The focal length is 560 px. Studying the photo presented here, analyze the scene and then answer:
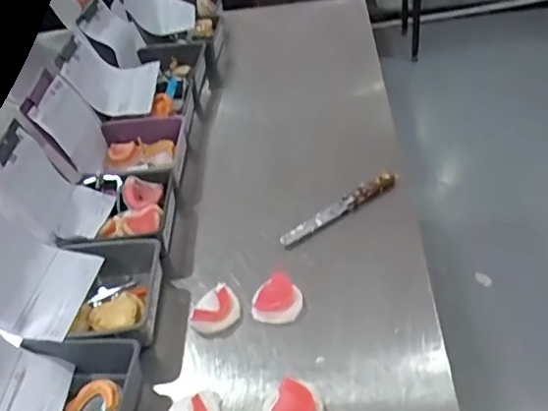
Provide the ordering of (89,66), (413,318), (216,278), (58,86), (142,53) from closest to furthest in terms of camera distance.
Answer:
(413,318), (216,278), (58,86), (89,66), (142,53)

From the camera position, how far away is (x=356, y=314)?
79.2 cm

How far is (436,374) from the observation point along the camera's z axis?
0.727 m

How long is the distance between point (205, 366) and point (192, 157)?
0.531 m

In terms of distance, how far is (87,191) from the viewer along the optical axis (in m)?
0.987

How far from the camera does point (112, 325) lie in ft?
2.561

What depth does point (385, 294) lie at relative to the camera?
811mm

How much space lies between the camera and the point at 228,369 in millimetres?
750

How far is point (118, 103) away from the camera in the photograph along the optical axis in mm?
1183

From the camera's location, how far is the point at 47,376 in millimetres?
719

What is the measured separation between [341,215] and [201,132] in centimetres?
42.5

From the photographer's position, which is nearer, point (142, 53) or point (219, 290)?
point (219, 290)

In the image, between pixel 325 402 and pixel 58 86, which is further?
pixel 58 86

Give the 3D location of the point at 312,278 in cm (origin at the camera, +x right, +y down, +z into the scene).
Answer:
(5.8, 10.9, 84.3)

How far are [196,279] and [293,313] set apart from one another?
17.6cm

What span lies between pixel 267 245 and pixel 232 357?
0.211 meters

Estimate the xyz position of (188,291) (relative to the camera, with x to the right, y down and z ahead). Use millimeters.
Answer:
(-133, 133, 871)

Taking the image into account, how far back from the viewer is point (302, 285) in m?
0.833

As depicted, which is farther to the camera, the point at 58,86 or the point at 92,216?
the point at 58,86

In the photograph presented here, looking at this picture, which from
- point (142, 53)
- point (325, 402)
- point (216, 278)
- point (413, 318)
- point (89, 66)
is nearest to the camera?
point (325, 402)

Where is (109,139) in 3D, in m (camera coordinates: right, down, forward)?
(-0.337, -0.136, 1.155)

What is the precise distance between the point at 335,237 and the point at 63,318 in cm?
43.3

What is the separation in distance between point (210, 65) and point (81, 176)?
0.573m
